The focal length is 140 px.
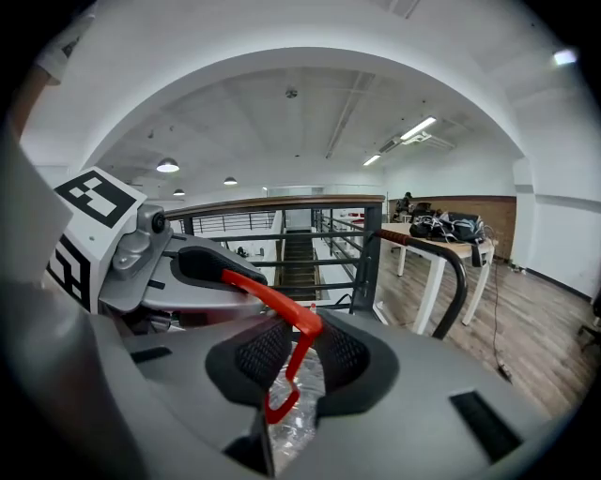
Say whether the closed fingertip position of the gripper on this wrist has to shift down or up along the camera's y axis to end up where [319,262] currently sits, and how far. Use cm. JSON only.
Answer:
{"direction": "down", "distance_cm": 10.7}

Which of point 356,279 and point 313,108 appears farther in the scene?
point 313,108

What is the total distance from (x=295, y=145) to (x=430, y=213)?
206.60 inches

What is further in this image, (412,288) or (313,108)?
(313,108)

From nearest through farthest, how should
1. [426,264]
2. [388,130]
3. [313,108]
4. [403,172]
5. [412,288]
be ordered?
1. [412,288]
2. [426,264]
3. [313,108]
4. [388,130]
5. [403,172]

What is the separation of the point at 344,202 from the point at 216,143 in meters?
5.779

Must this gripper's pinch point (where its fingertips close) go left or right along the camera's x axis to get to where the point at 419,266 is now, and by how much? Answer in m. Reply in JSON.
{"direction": "right", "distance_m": 2.121}

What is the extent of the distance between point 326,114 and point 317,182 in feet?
10.713

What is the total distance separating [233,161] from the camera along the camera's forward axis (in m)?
5.792

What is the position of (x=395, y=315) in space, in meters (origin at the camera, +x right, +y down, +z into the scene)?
(0.892, 0.731, 1.099)

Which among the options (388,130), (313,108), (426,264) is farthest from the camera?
(388,130)

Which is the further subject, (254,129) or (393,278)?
(254,129)

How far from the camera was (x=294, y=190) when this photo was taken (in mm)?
6765

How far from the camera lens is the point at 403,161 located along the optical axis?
476.6cm

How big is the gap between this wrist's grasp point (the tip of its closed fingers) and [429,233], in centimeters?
103.3

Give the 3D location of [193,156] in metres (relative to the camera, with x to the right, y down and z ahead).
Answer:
(-4.481, -3.440, 4.547)

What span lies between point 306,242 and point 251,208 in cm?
559.1

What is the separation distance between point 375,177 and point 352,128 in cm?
314.0

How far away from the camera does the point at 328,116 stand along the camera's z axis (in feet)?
10.851

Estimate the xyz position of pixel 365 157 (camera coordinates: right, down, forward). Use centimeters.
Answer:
(304.8, -389.2, 586.0)

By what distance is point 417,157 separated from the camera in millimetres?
3976

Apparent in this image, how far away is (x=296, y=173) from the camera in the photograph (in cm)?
624.6

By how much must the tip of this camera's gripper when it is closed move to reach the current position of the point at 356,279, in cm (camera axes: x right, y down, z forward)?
(30.1, 17.0, 61.1)

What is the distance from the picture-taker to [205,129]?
3.190 metres

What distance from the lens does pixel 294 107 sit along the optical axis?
2915 mm

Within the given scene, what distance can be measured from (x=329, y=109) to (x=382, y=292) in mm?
4379

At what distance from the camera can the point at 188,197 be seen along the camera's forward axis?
6.321m
